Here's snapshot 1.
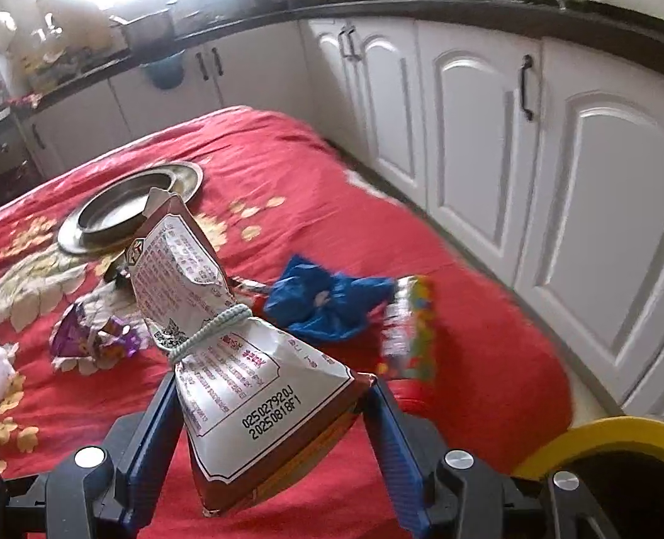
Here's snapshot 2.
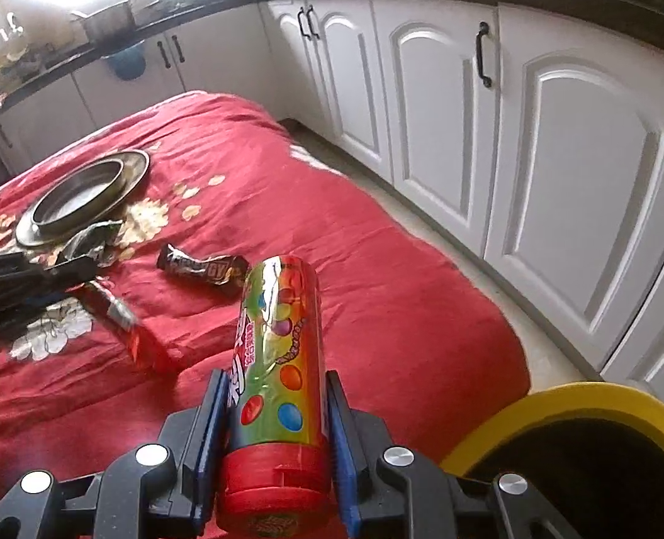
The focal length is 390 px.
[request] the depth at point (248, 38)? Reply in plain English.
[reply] It's 1413 mm away.
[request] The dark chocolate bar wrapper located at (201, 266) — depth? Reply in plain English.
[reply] Maybe 267 mm.
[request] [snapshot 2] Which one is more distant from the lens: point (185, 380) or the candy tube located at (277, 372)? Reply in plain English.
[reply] Point (185, 380), it's more distant.
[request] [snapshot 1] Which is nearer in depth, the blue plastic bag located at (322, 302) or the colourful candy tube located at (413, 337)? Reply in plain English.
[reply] The colourful candy tube sits closer.
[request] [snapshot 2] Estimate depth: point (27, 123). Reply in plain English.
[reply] Estimated at 1138 mm.
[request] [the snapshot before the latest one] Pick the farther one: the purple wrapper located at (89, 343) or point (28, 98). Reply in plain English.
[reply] Point (28, 98) is farther.
